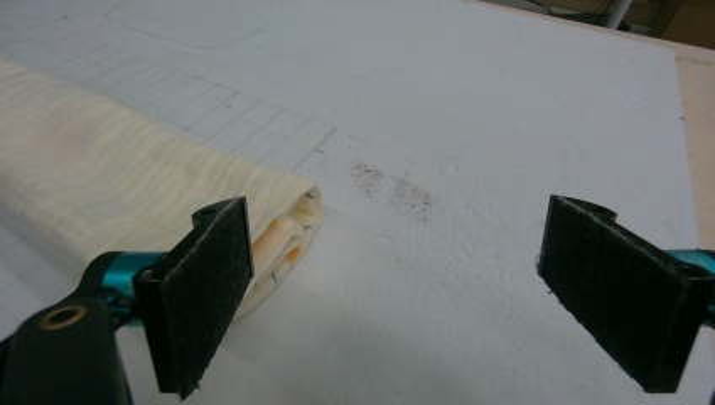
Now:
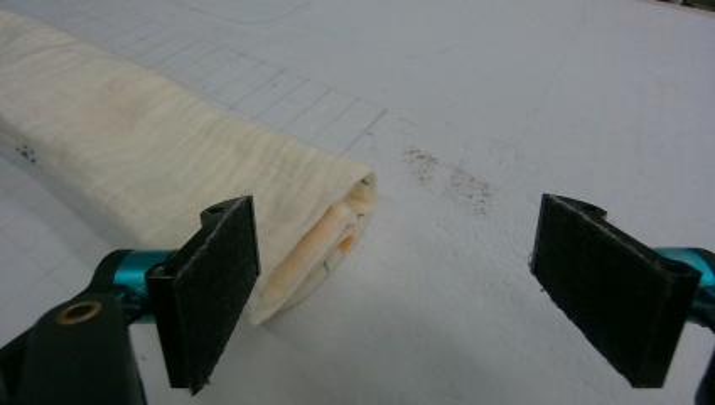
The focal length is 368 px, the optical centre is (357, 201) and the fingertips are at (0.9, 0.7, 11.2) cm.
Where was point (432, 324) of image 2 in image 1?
[375, 326]
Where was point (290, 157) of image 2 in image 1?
[237, 176]
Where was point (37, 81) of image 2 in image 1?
out of view
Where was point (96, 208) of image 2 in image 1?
[41, 232]
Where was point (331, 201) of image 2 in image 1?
[274, 216]
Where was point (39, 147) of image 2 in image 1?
out of view
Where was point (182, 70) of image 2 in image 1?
[136, 94]
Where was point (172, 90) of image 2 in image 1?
[122, 114]
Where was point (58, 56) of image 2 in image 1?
[6, 91]
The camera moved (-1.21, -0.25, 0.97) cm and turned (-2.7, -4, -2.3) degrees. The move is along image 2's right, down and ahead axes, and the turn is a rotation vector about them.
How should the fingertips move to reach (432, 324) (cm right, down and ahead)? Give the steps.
In image 1: (375, 326)
Lens distortion: small
Without the rotation = (375, 326) rotated by (2.7, 4, 2.3) degrees = (396, 309)
Parallax in x = 396 - 432 = -36 px
Pixels from centre = 396 - 357 = 39 px
Depth = (focal length * move right - pixels from centre * move ahead) / parallax = (368 * (-1.21) - 39 * 0.97) / (-36) = (-445.28 - 37.83) / (-36) = -483.11 / (-36) = 13.4 cm
Right of the camera = (x - centre x) * depth / focal length = (432 - 357) * 13.4 / 368 = 2.7 cm
Down from the camera = (y - centre y) * depth / focal length = (324 - 201) * 13.4 / 368 = 4.5 cm
Offset = (right, down, depth) - fingertips = (2.7, 4.5, 13.4) - (0.9, 0.7, 11.2) = (1.8, 3.8, 2.2) cm
Between the fingers? no
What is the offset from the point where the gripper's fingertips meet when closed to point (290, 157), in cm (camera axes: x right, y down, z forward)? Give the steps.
In image 1: (237, 176)
Lens distortion: small
Without the rotation = (237, 176) rotated by (2.7, 4, 2.3) degrees = (266, 155)
Parallax in x = 266 - 290 = -24 px
Pixels from centre = 266 - 357 = -91 px
Depth = (focal length * move right - pixels from centre * move ahead) / parallax = (368 * (-1.21) - (-91) * 0.97) / (-24) = (-445.28 - (-88.27)) / (-24) = -357.01 / (-24) = 14.9 cm
Right of the camera = (x - centre x) * depth / focal length = (290 - 357) * 14.9 / 368 = -2.7 cm
Down from the camera = (y - centre y) * depth / focal length = (157 - 201) * 14.9 / 368 = -1.8 cm
Offset = (right, down, depth) - fingertips = (-2.7, -1.8, 14.9) - (0.9, 0.7, 11.2) = (-3.6, -2.5, 3.7) cm
Between the fingers? no
